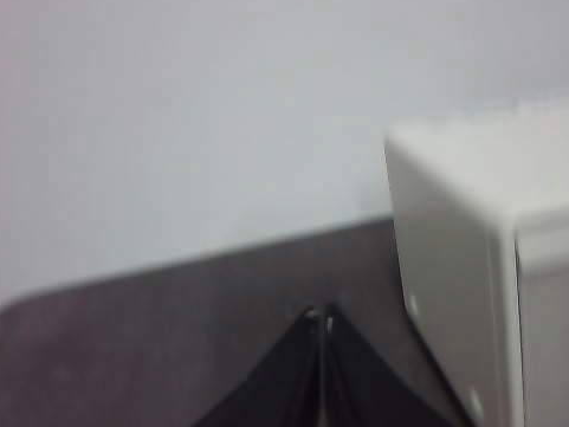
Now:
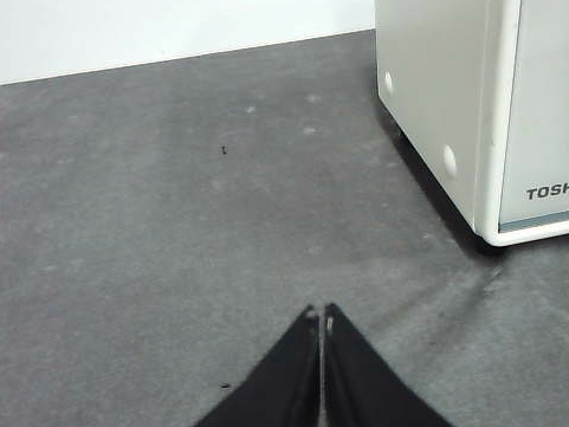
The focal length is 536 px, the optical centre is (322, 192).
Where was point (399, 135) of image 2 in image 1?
[426, 348]
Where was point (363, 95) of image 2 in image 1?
[390, 293]
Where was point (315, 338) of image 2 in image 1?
on the gripper
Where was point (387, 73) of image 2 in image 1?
[412, 296]
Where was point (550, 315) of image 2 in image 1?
out of view
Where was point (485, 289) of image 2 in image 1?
out of view
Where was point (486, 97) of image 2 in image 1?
[504, 378]
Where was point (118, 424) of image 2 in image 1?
out of view
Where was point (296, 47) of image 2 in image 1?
[323, 236]
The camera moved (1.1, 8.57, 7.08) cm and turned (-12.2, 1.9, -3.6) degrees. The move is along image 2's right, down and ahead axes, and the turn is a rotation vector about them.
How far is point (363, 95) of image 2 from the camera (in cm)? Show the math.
Match in image 1: (390, 293)
Lens distortion: small
With the camera's turn undone = (390, 293) rotated by (12.2, -1.9, 3.6) degrees = (368, 181)
Shift in y = 181 - 95 = 86 px
Pixels from centre = 181 - 192 = -11 px
Depth = (focal length * move down - pixels from centre * move ahead) / shift = (536 * 8.57 - (-11) * 7.08) / 86 = (4593.52 - (-77.88)) / 86 = 4671.4 / 86 = 54.3 cm
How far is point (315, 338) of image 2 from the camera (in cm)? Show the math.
Match in image 1: it moves with the camera, so can't triangulate
Estimated depth ≈ 10.0 cm
